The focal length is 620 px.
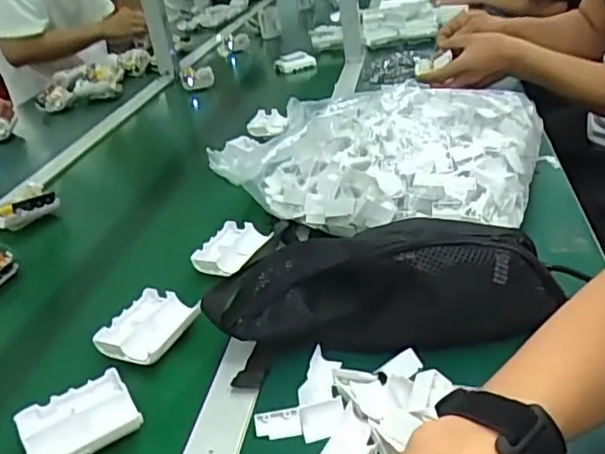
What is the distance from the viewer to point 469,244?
18.57 inches

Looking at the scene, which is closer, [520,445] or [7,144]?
[520,445]

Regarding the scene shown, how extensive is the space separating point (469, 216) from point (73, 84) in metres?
1.025

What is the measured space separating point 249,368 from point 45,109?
3.180 feet

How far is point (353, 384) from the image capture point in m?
0.462

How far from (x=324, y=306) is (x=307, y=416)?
0.088m

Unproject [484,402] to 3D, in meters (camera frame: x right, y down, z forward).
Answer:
(0.094, 0.090, 0.319)

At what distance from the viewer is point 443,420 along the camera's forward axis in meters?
0.323

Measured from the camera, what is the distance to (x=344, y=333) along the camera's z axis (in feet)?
1.644

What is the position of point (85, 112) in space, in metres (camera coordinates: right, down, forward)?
(-0.461, -0.245, 1.350)

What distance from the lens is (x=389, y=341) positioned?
0.497 meters

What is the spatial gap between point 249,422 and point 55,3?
64.71 inches

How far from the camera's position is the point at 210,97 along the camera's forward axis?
1.333 meters

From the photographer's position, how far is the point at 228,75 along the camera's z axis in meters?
1.737

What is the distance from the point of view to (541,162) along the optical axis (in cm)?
73.2

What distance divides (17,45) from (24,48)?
17 millimetres

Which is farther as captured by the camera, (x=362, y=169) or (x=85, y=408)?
(x=362, y=169)

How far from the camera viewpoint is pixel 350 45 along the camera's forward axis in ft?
4.661

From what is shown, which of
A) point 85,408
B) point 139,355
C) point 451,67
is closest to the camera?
point 85,408

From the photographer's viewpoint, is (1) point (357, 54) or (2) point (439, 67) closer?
(2) point (439, 67)

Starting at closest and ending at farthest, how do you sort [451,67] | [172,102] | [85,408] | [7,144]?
[85,408] → [451,67] → [7,144] → [172,102]

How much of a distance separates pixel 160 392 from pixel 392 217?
274 millimetres

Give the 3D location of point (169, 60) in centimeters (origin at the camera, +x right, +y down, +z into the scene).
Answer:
(-30.4, -38.0, 143.5)
